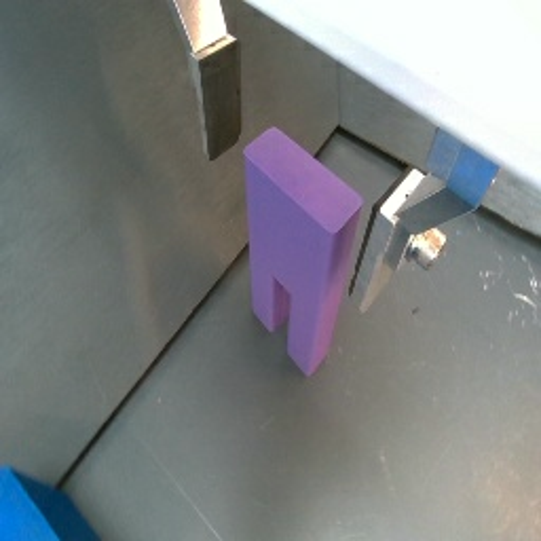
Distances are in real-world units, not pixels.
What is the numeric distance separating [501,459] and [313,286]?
0.437 feet

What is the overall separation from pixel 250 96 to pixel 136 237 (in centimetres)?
11.7

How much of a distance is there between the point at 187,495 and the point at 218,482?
0.68 inches

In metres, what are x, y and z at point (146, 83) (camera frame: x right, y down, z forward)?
(-0.072, -0.087, 0.201)

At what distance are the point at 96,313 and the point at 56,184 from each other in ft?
0.18

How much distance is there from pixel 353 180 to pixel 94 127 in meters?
0.20

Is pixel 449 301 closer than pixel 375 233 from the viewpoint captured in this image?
No

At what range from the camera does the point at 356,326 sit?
0.22 m

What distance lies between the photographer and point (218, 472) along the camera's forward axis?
181 mm

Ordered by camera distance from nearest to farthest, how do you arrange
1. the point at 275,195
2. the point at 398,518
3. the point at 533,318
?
1. the point at 275,195
2. the point at 398,518
3. the point at 533,318

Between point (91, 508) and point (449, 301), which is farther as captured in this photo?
point (449, 301)

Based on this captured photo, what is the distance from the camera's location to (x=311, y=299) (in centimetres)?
16.1

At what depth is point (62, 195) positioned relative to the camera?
0.17 metres

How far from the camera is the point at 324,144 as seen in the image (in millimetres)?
305

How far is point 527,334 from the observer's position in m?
0.21

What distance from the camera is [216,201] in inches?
9.01

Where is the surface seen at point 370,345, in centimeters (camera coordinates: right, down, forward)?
(6.9, 3.5, 21.4)

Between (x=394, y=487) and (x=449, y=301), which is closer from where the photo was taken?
(x=394, y=487)

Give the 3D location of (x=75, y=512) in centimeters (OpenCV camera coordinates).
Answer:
(-9.5, 9.1, 16.5)

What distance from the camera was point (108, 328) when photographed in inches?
7.37

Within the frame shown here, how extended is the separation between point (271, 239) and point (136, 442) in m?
0.12

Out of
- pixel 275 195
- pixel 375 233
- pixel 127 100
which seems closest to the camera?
pixel 375 233

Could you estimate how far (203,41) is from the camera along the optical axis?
12.8 cm
